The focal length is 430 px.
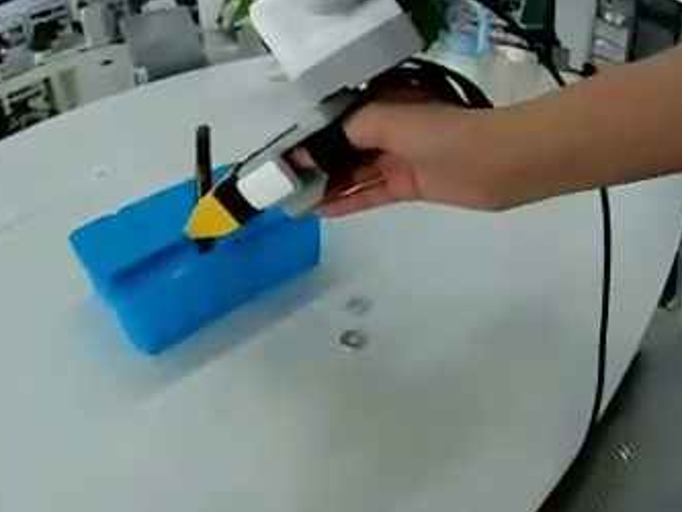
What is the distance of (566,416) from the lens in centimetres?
23.2

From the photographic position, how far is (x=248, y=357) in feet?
0.869

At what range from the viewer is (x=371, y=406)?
0.237 meters

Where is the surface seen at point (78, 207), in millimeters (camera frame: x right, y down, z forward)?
(-302, -68, 439)

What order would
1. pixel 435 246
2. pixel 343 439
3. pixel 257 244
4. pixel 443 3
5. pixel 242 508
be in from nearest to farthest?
1. pixel 242 508
2. pixel 343 439
3. pixel 257 244
4. pixel 435 246
5. pixel 443 3

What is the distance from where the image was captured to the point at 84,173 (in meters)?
0.527

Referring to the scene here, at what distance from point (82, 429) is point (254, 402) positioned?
109mm

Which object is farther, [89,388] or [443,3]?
[443,3]

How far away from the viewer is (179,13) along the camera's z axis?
2.172 meters

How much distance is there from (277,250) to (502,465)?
0.204 metres

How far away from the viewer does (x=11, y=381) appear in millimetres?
234

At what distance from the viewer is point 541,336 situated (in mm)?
287

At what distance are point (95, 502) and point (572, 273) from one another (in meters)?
0.401

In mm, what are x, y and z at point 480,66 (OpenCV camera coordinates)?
(264, -349, 709)

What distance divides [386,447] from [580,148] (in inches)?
7.14

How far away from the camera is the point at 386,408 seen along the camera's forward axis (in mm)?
237

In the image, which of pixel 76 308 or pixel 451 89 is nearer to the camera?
pixel 451 89

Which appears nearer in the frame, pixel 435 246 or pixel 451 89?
pixel 451 89

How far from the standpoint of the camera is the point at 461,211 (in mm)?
424

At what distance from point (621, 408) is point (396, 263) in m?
0.208

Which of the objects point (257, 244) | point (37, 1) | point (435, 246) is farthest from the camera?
point (37, 1)

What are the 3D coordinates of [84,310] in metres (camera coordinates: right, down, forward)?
(-0.202, 0.038, 0.297)

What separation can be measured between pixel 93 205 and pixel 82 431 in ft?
1.038
